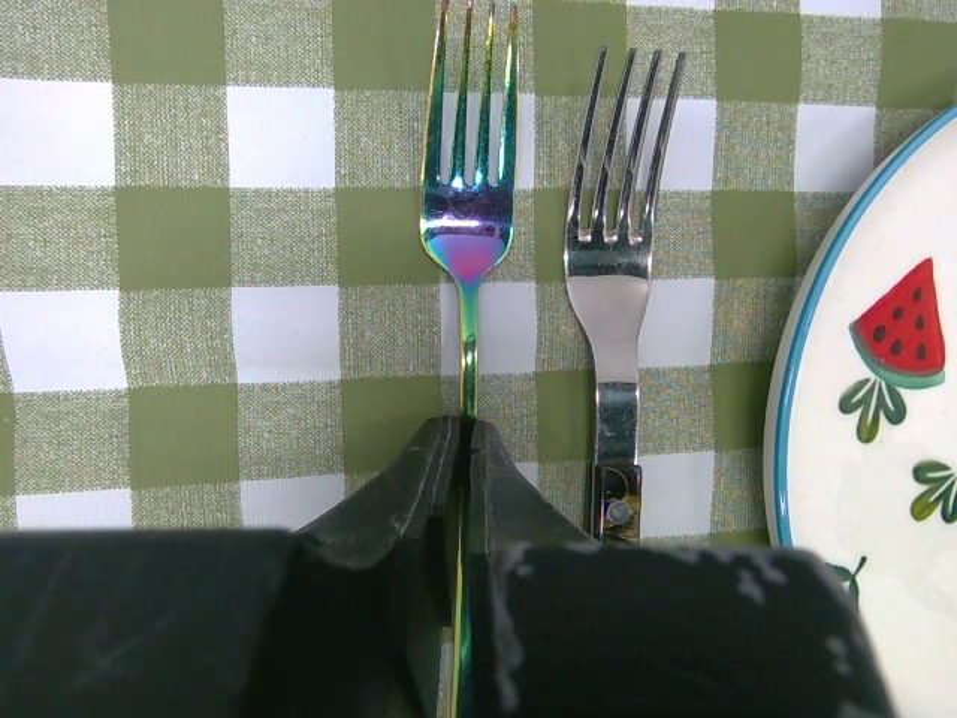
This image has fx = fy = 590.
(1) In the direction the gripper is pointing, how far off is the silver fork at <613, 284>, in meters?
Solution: Depth-wise, along the approach, the silver fork at <613, 284> lies in front of the fingers by 0.032m.
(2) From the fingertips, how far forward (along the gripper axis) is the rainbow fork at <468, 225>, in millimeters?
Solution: The axial distance from the jaws to the rainbow fork at <468, 225> is 38mm.
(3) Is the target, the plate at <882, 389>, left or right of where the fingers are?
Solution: To reach the plate at <882, 389>, the hand has to go right.
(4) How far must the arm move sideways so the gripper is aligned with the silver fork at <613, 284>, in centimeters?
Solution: To line the gripper up with the silver fork at <613, 284>, it needs to move 3.8cm to the right.
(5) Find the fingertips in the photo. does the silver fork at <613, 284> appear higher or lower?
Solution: The silver fork at <613, 284> is higher in the photo.
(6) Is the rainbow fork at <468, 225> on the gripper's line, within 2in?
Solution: Yes
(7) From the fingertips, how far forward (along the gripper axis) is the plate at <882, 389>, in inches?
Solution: The forward distance from the fingertips along the gripper's pointing direction to the plate at <882, 389> is 0.7in.
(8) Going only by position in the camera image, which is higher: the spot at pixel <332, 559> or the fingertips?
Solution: In the camera image, the fingertips appear higher than the spot at pixel <332, 559>.
